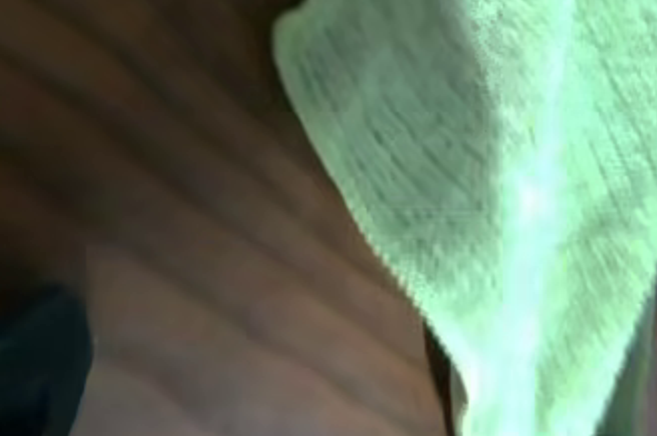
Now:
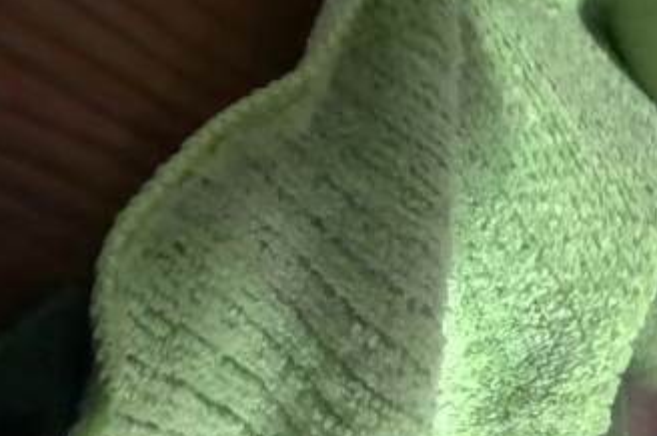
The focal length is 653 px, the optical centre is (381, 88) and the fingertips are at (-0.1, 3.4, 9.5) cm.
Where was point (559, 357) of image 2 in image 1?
[632, 191]
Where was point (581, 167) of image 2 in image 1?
out of view
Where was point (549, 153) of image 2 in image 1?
[643, 34]
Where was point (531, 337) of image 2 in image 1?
[612, 177]
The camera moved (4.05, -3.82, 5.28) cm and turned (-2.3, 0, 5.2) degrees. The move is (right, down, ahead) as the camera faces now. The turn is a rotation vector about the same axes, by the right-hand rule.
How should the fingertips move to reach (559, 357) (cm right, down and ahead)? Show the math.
Same point in image 1: (632, 191)
Lens distortion: small
With the camera's turn undone = (632, 191) rotated by (2.3, 0, -5.2) degrees = (638, 141)
Disparity in y = 141 − 357 = -216 px
Pixels from centre = 141 − 88 = 53 px
Depth = (focal length × move down − pixels from centre × move ahead) ÷ disparity = (653 × (-3.82) − 53 × 5.28) ÷ (-216) = (-2494.46 − 279.84) ÷ (-216) = -2774.3 ÷ (-216) = 12.8 cm
Right of the camera = (x − centre x) × depth ÷ focal length = (559 − 381) × 12.8 ÷ 653 = 3.5 cm
Down from the camera = (y − centre y) × depth ÷ focal length = (357 − 88) × 12.8 ÷ 653 = 5.3 cm
Offset = (right, down, depth) − fingertips = (3.5, 5.3, 12.8) − (-0.1, 3.4, 9.5) = (3.6, 1.9, 3.3) cm
Would closing now pinch that exact spot? no
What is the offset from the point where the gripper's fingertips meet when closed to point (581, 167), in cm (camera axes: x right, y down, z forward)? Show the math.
Same point in image 1: out of view, so can't triangulate
Depth ≈ 13.6 cm
Right of the camera = (x − centre x) × depth ÷ focal length = (581 − 381) × 13.6 ÷ 653 = 4.2 cm
Down from the camera = (y − centre y) × depth ÷ focal length = (167 − 88) × 13.6 ÷ 653 = 1.6 cm
Offset = (right, down, depth) − fingertips = (4.2, 1.6, 13.6) − (-0.1, 3.4, 9.5) = (4.3, -1.8, 4.1) cm
Would closing now pinch that exact spot? no
